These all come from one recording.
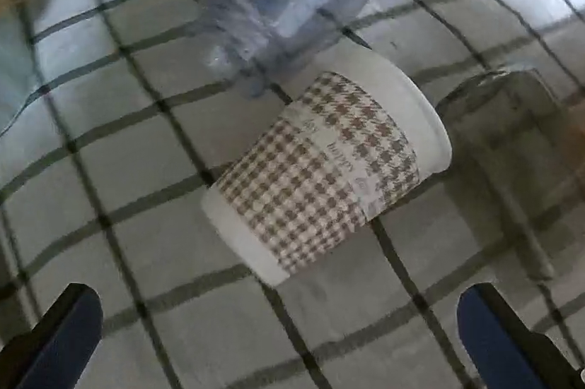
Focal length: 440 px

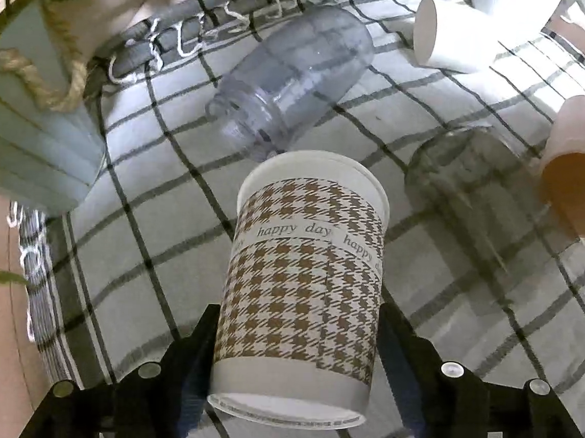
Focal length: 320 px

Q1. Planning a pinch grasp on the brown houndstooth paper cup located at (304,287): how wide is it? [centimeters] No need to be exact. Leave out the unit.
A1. 5

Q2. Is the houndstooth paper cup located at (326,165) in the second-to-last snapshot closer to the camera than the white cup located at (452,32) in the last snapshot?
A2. Yes

